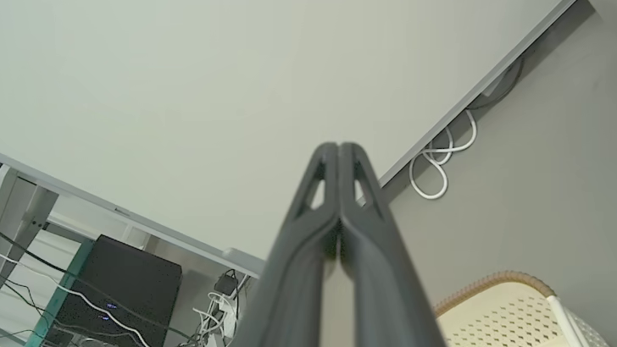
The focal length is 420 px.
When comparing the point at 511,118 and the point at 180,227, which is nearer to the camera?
the point at 511,118

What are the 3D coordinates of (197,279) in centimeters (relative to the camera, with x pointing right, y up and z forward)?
(-53.2, -50.6, 208.5)

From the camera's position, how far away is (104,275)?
2101 mm

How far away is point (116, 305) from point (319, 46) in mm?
1681

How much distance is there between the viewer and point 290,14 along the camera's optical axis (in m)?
0.682

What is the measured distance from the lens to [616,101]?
58.0cm

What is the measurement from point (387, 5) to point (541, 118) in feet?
1.110

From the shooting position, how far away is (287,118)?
2.672 feet

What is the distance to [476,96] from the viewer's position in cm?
77.6

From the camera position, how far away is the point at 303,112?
806mm

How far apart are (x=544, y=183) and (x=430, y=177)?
27.7 centimetres

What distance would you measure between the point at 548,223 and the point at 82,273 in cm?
204.1

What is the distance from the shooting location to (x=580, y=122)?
0.620 metres

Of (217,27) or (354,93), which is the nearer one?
(217,27)

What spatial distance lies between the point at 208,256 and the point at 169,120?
40.2 centimetres

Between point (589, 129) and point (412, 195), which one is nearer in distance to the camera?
point (589, 129)

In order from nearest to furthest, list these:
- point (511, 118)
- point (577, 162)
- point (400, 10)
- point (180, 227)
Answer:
point (577, 162) → point (400, 10) → point (511, 118) → point (180, 227)

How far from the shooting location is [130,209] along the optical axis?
3.190 feet

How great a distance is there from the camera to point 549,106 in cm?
68.5

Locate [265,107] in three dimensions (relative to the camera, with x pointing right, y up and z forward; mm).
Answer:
(-82, 130, 797)

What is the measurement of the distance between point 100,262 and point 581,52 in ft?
7.172

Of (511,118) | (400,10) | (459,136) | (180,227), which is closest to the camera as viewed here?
(400,10)

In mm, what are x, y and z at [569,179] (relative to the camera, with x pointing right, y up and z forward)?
(399, -11, 600)
